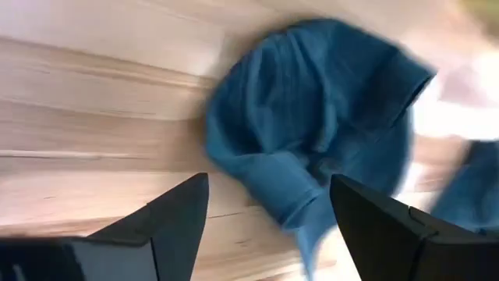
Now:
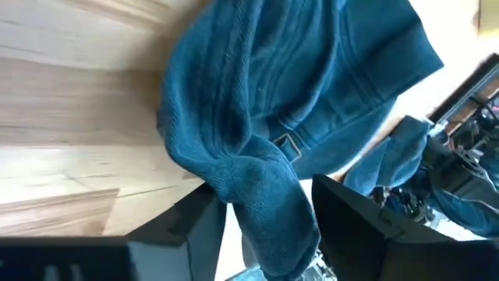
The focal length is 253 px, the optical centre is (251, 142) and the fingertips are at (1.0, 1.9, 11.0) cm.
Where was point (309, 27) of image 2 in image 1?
[299, 72]
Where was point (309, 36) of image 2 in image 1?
[301, 78]
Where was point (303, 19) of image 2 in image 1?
[291, 68]
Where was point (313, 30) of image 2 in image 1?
[303, 74]
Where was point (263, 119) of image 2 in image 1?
[297, 146]
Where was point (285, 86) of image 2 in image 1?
[305, 117]
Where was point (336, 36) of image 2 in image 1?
[323, 75]
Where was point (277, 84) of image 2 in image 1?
[299, 117]
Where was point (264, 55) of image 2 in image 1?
[277, 95]
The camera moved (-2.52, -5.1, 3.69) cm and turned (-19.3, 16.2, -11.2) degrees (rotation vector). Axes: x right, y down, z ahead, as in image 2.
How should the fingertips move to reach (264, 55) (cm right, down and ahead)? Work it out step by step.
Same point in image 1: (277, 95)
Lens distortion: small
Corrected for the turn = (277, 95) rotated by (19.3, -16.2, 11.2) degrees = (223, -4)
Disparity in y = -4 - 55 = -59 px
Pixels from centre = -4 - 142 = -146 px
Depth = (focal length * move down - pixels from centre * move ahead) / disparity = (253 * (-5.1) - (-146) * 3.69) / (-59) = (-1290.3 - (-538.74)) / (-59) = -751.56 / (-59) = 12.7 cm
Right of the camera = (x - centre x) * depth / focal length = (264 - 251) * 12.7 / 253 = 0.7 cm
Down from the camera = (y - centre y) * depth / focal length = (55 - 142) * 12.7 / 253 = -4.4 cm
From the fingertips = (right, down, depth) - fingertips = (0.7, -4.4, 12.7) - (1.0, 1.9, 11.0) = (-0.3, -6.3, 1.7) cm
Would the fingertips close on that exact spot? no
